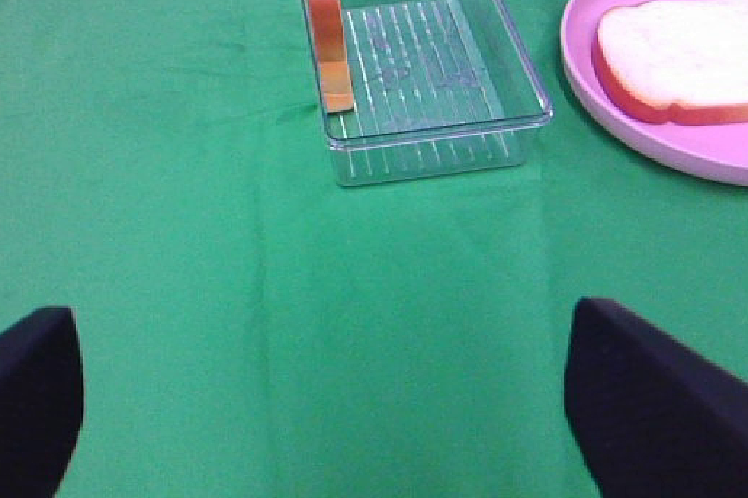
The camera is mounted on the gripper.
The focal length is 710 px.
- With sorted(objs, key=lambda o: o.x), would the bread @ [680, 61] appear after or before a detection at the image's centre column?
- After
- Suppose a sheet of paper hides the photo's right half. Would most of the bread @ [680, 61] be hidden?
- Yes
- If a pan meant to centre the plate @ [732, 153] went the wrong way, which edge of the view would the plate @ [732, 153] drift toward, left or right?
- Right
